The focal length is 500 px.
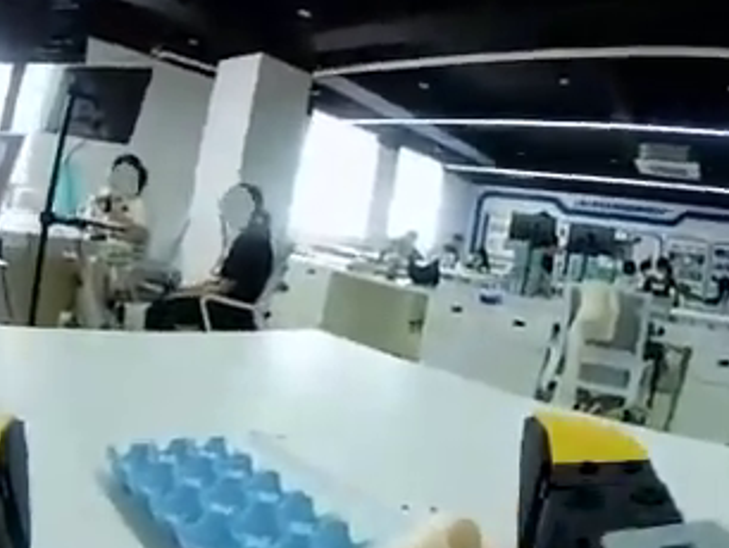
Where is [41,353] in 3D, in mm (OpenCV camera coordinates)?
(-492, 144, 663)

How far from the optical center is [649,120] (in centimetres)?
443.1

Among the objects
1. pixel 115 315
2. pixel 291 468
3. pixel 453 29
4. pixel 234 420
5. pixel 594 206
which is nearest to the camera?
pixel 291 468

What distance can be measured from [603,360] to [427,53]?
312.7 centimetres

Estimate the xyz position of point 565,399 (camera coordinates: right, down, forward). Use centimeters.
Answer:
(93.8, 59.5, 215.1)

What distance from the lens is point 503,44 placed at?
12.056 ft

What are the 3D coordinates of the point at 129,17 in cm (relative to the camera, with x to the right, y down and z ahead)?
(-213.0, -235.1, 382.9)

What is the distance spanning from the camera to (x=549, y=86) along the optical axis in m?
4.32

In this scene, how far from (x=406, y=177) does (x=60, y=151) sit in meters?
4.37

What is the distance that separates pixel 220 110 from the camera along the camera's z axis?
453.8 centimetres

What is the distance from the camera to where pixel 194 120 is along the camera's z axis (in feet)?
16.15

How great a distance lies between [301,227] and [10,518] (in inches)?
214.08

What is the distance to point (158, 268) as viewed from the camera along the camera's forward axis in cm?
279.4

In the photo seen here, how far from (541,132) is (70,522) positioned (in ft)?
18.34

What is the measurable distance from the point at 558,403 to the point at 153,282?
2.25 meters

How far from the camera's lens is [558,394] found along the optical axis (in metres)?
2.16

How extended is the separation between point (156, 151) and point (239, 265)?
2812 millimetres

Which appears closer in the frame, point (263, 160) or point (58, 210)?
point (58, 210)

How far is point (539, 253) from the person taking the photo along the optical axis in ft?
18.67

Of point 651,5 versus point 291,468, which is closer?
point 291,468

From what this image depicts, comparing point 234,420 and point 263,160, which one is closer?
point 234,420

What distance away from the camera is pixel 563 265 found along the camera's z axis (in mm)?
5696

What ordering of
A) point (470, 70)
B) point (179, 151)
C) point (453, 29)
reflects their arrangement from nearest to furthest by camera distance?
point (453, 29) → point (470, 70) → point (179, 151)
